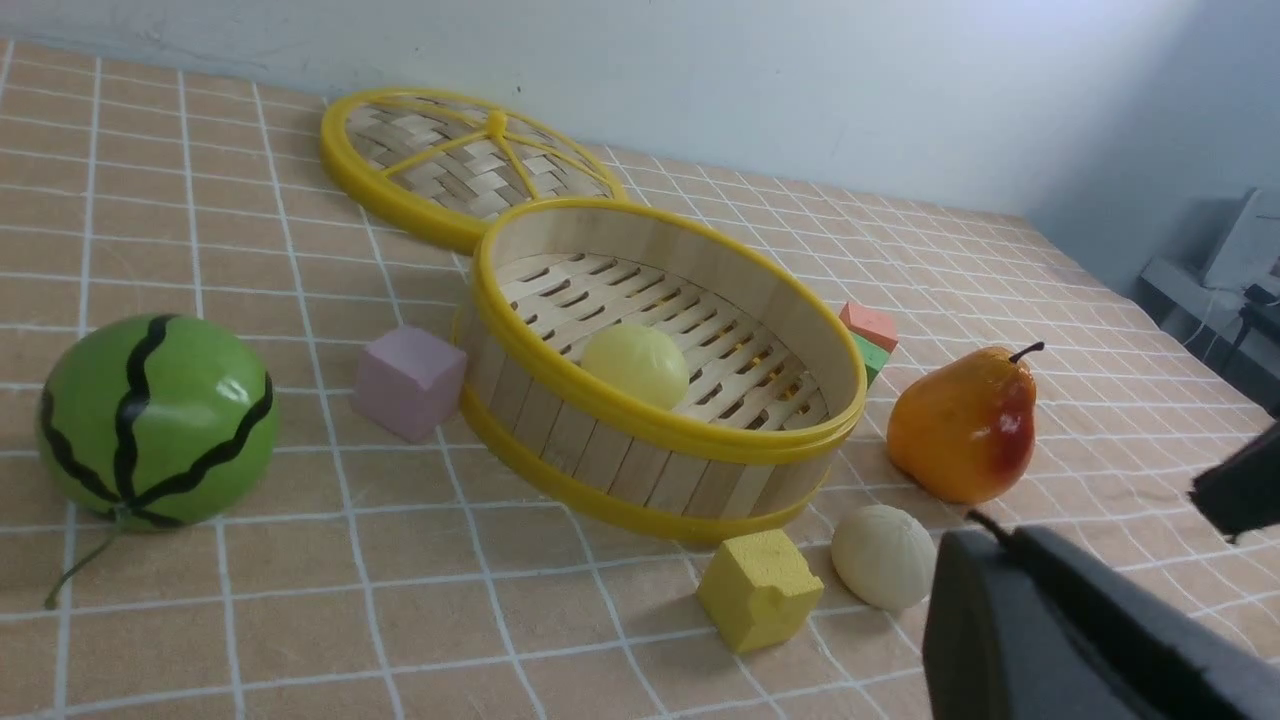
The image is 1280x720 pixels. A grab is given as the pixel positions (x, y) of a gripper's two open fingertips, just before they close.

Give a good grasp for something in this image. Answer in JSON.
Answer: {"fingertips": [[4, 424], [299, 421]]}

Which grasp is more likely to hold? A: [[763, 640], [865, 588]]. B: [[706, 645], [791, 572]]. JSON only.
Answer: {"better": "B", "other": "blocked"}

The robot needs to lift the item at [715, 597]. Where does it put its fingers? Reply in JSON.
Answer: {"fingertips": [[687, 580], [812, 626]]}

